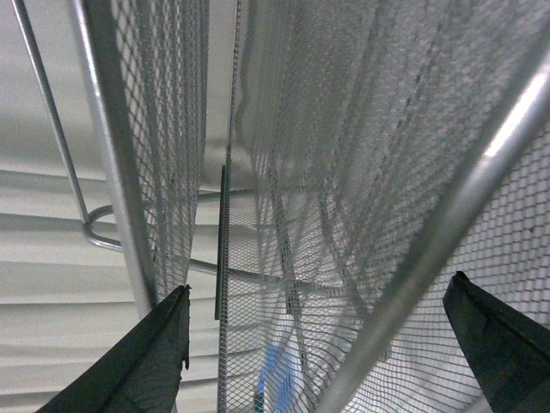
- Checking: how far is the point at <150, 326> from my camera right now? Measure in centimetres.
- 8.0 cm.
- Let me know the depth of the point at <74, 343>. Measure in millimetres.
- 636 mm.
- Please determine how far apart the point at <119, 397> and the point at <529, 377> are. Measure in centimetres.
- 8.4 cm.
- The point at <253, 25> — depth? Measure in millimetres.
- 331 mm.
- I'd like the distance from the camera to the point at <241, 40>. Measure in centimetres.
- 34.0 cm.
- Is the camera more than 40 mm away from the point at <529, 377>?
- Yes.
